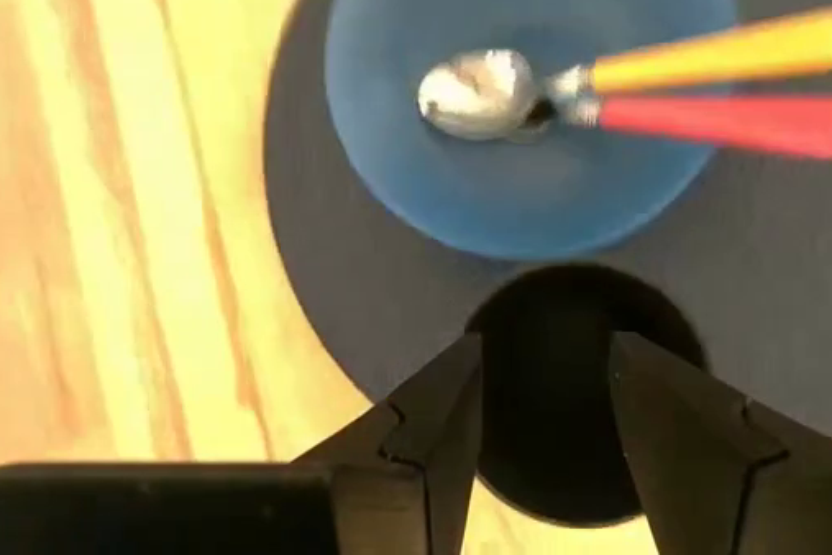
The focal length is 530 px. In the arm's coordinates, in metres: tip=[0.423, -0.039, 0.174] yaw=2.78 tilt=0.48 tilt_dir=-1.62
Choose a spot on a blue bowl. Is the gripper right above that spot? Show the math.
Blue bowl: pixel (540, 201)
Spot straight below the gripper: (558, 338)
Error right in the image: about -0.011 m
Error up in the image: about 0.061 m
Image right, in the arm's axes = (cos(yaw), sin(yaw)) = (cos(2.78), sin(2.78)) = (-0.935, 0.354)
Image up, in the arm's axes = (-sin(yaw), cos(yaw)) = (-0.354, -0.935)
Move = error right * image right + error up * image up = -0.011 * (-0.935, 0.354) + 0.061 * (-0.354, -0.935) = (-0.011, -0.061) m
New position = tip + move = (0.423, -0.039) + (-0.011, -0.061) = (0.412, -0.100) m
Distance to move = sqrt((-0.011)^2 + (-0.061)^2) = 0.062 m
Lined up (within 0.02 m)? 0.062 >= 0.02, so no
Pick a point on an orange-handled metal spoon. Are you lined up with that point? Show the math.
Orange-handled metal spoon: pixel (795, 45)
Spot straight below the gripper: (558, 338)
Error right in the image: about 0.083 m
Error up in the image: about 0.103 m
Image right, in the arm's axes = (cos(yaw), sin(yaw)) = (cos(2.78), sin(2.78)) = (-0.935, 0.354)
Image up, in the arm's axes = (-sin(yaw), cos(yaw)) = (-0.354, -0.935)
Move = error right * image right + error up * image up = 0.083 * (-0.935, 0.354) + 0.103 * (-0.354, -0.935) = (-0.114, -0.067) m
New position = tip + move = (0.423, -0.039) + (-0.114, -0.067) = (0.309, -0.106) m
Distance to move = sqrt((-0.114)^2 + (-0.067)^2) = 0.132 m
Lined up (within 0.02 m)? 0.132 >= 0.02, so no
